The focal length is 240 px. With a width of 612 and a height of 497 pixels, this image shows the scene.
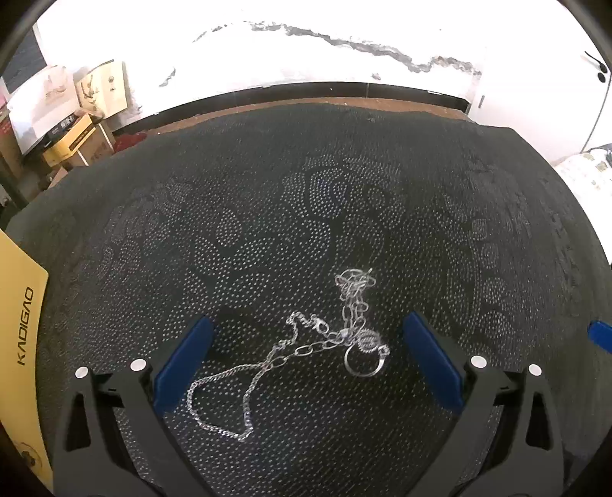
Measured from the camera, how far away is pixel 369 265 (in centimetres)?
12.9

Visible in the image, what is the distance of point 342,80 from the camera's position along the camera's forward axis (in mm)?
1123

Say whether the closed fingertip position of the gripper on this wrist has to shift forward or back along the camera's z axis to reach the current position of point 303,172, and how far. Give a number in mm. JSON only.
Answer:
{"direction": "forward", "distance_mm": 39}

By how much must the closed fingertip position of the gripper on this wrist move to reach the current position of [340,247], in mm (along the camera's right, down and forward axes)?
(20, -35, 5)

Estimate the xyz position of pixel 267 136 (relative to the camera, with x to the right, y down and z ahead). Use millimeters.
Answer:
(-36, -103, 199)

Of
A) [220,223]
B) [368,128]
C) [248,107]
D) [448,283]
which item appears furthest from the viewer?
[248,107]

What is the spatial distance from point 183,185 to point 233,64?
1.27 meters

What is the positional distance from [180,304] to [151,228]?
0.227ft

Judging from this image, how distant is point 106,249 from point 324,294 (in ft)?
0.56

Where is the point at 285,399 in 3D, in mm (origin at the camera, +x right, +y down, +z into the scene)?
(-10, 71, 93)

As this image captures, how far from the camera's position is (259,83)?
1.08 m

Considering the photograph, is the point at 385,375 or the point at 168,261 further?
the point at 168,261

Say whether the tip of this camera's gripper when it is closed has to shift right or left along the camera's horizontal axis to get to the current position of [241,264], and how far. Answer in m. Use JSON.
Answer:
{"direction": "left", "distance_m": 0.037}

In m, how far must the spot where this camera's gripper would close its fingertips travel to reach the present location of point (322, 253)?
0.03

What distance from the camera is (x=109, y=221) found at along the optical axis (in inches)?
5.99

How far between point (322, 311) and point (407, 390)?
0.06 metres

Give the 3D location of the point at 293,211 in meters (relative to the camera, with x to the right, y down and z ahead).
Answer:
(-0.008, -0.023, 0.149)

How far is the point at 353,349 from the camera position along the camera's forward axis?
0.10 meters

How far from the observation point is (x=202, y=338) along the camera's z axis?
97mm

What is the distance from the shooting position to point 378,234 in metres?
0.14

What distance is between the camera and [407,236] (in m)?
0.14

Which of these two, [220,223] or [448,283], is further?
[220,223]

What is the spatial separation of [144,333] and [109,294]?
0.154ft

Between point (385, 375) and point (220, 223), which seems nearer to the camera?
point (385, 375)

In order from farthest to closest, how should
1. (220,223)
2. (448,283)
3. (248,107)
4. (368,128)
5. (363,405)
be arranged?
(248,107), (368,128), (220,223), (448,283), (363,405)

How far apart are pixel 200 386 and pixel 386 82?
160.1cm

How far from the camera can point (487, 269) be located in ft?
0.41
